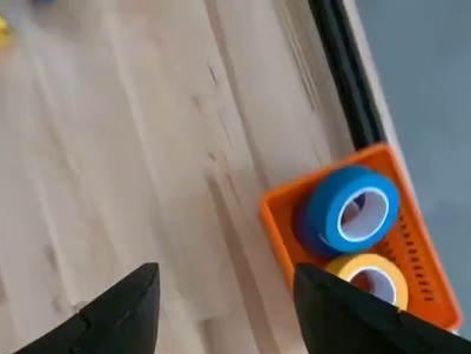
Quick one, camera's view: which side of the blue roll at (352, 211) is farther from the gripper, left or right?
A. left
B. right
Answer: B
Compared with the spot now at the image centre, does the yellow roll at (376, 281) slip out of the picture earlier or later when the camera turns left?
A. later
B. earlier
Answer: B
